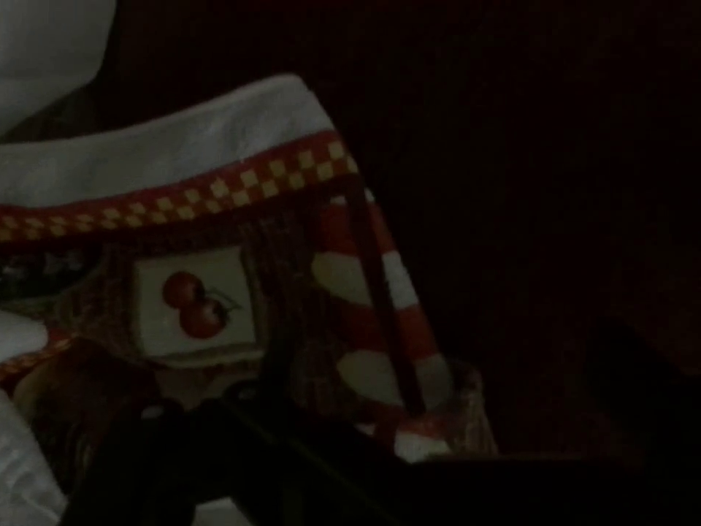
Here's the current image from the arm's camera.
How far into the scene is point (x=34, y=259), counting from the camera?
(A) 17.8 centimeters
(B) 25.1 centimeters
B
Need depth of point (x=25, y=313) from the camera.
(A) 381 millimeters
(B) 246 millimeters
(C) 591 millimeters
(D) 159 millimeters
B
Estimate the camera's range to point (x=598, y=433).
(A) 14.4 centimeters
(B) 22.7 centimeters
B
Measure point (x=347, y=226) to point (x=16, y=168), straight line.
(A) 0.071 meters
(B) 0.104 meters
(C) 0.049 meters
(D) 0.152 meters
D
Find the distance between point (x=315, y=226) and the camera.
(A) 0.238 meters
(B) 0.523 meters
A
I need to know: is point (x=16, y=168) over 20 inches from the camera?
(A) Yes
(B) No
B
